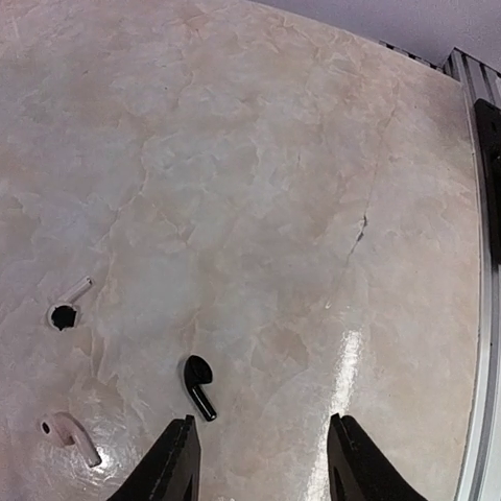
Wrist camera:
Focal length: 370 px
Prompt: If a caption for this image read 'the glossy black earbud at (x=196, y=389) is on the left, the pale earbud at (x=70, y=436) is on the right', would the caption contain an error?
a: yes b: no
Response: a

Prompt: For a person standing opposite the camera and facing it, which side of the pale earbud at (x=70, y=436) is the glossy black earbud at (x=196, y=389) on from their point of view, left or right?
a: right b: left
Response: b

